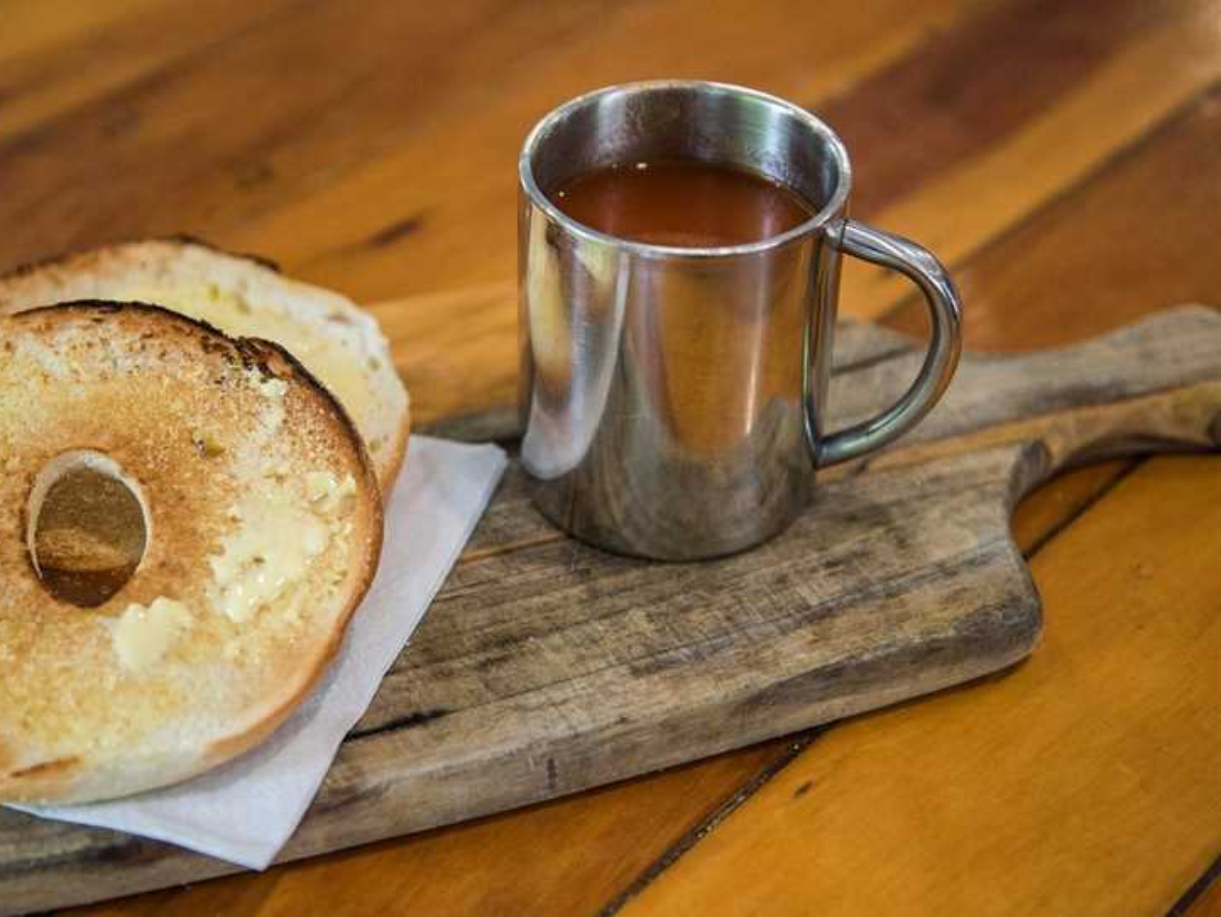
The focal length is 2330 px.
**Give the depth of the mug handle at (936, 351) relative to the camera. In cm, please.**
51.9 cm

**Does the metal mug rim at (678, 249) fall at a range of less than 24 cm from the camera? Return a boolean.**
false

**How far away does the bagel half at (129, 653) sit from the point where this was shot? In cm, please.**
47.3 cm

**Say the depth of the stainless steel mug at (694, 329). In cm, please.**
49.6 cm

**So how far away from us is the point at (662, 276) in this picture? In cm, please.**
48.7 cm

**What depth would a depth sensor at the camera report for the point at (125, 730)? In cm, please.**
46.5 cm

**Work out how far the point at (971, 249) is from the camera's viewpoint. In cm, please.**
66.3 cm

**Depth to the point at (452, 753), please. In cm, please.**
48.2 cm

